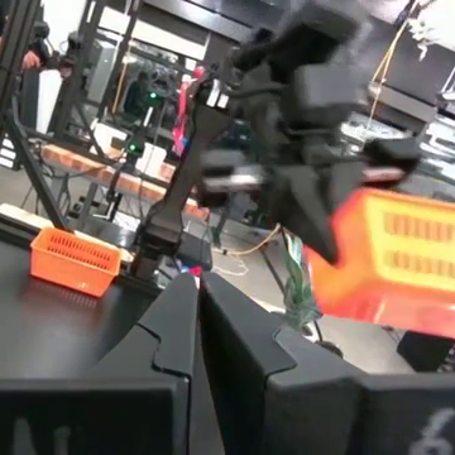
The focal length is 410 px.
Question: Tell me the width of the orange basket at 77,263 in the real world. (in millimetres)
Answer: 144 mm

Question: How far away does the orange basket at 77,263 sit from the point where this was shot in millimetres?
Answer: It's about 685 mm away.

